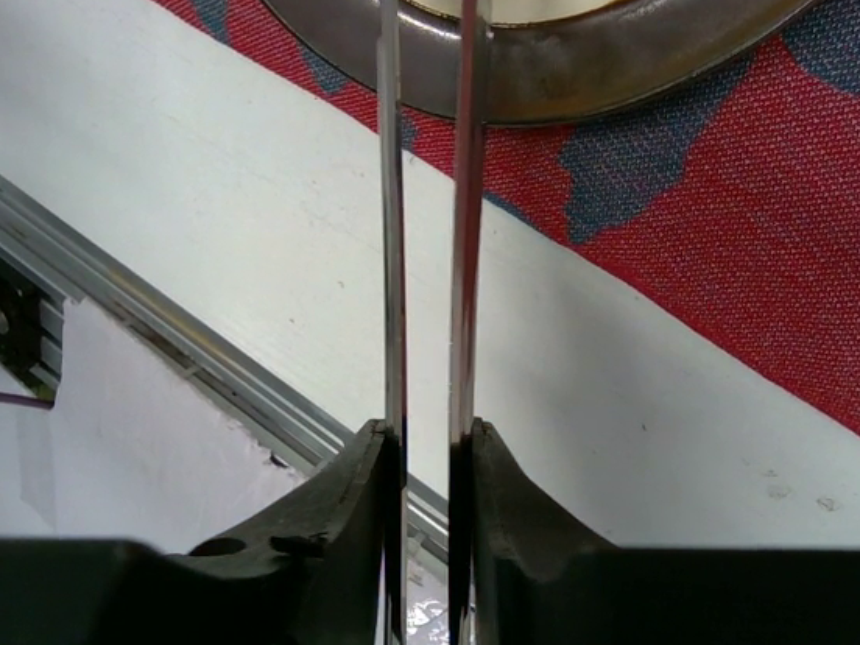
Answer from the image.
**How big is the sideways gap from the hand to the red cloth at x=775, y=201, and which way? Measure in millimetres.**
right 94 mm

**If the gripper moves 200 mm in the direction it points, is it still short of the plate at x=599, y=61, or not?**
no

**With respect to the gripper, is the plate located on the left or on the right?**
right

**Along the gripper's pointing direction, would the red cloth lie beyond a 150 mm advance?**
no

